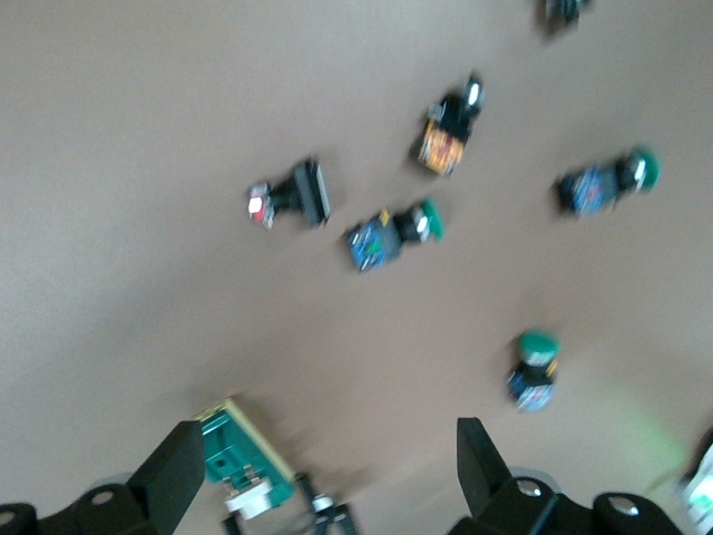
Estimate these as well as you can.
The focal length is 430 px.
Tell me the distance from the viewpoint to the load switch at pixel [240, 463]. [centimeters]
38.2 centimeters
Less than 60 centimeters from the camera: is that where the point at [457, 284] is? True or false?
true
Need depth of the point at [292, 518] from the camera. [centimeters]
47.4 centimeters
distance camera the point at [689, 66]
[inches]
14.8 inches
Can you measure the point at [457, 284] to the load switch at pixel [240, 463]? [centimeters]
25.6 centimeters
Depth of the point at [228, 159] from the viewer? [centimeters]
34.0 centimeters
